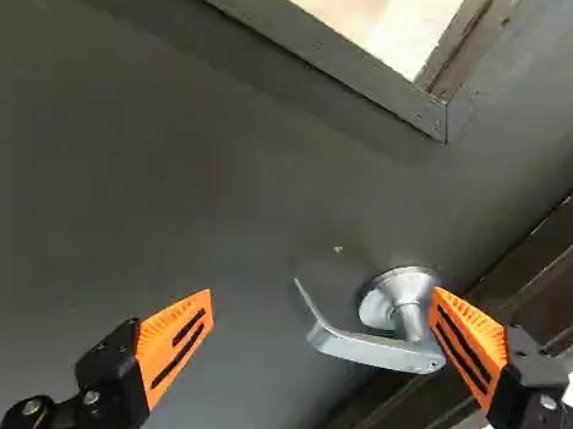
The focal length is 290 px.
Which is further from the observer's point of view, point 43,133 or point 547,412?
point 43,133

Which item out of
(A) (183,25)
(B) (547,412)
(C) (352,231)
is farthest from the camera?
(C) (352,231)

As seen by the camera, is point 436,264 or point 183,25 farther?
point 436,264

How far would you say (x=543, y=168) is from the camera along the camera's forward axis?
21.3cm

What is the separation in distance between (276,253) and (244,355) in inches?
5.48

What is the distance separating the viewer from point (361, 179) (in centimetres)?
21.3

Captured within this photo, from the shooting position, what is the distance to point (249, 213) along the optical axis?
8.75 inches

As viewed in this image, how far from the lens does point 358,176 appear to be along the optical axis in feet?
0.695

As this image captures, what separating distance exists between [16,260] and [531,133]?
0.395 metres

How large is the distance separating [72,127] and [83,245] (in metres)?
0.088

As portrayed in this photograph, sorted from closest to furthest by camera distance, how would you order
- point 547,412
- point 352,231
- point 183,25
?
1. point 547,412
2. point 183,25
3. point 352,231

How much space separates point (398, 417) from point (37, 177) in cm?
40.0

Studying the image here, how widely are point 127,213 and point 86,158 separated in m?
0.042

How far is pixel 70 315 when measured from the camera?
0.264 m

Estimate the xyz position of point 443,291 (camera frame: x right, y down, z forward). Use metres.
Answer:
(0.092, 0.045, 0.160)

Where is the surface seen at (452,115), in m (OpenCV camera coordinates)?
(0.111, -0.066, 0.187)

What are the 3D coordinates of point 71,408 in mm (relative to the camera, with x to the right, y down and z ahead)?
(-77, 70, 107)

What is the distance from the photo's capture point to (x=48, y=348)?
0.285 metres

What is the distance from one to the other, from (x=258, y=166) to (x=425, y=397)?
0.297m

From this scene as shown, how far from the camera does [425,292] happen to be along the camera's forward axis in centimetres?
26.1

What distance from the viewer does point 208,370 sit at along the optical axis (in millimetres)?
317

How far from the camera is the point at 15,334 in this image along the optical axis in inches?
10.75
